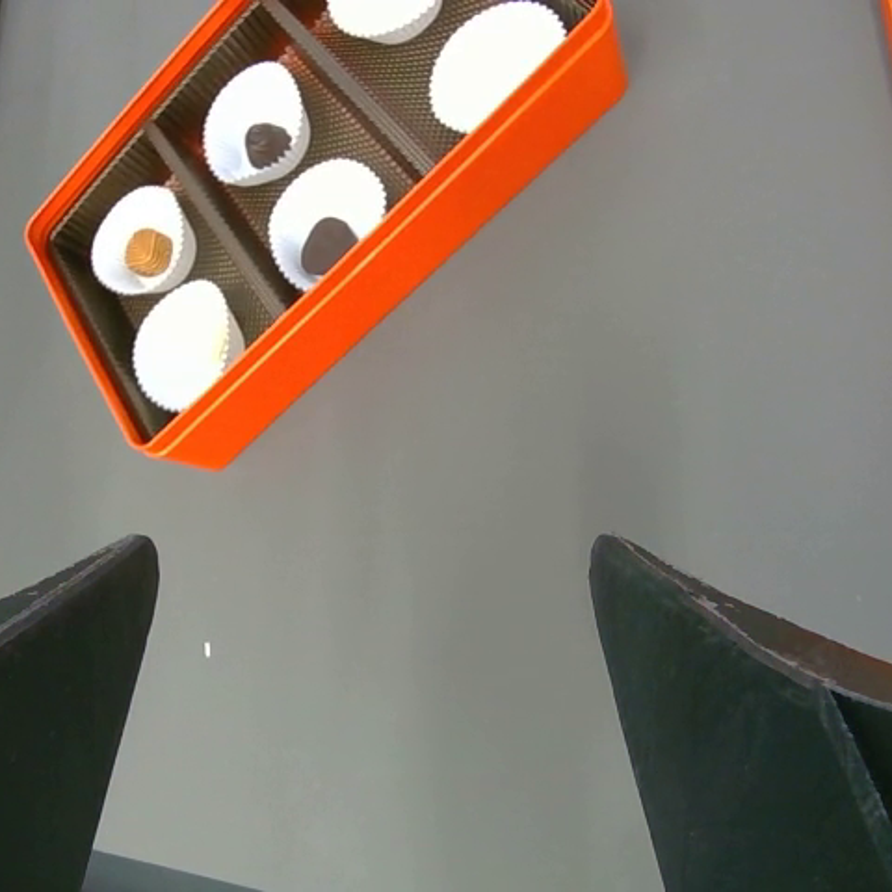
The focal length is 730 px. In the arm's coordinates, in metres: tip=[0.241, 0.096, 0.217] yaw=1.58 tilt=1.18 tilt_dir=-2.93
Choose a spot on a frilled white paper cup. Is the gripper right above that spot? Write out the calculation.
Frilled white paper cup: at (264, 93)
Where the gripper would land: (578, 604)
Error right in the picture ≈ -0.158 m
Error up in the picture ≈ 0.302 m
Picture right, in the arm's axes = (cos(yaw), sin(yaw)) = (cos(1.58), sin(1.58)) = (-0.009, 1.000)
Picture up, in the arm's axes = (-sin(yaw), cos(yaw)) = (-1.000, -0.009)
Move = error right · picture right + error up · picture up = -0.158 · (-0.009, 1.000) + 0.302 · (-1.000, -0.009) = (-0.301, -0.161) m
New position = tip + move = (0.241, 0.096) + (-0.301, -0.161) = (-0.060, -0.065) m
Distance to move = √((-0.301)² + (-0.161)²) = 0.341 m
Lined up (within 0.02 m)? 0.341 ≥ 0.02, so no
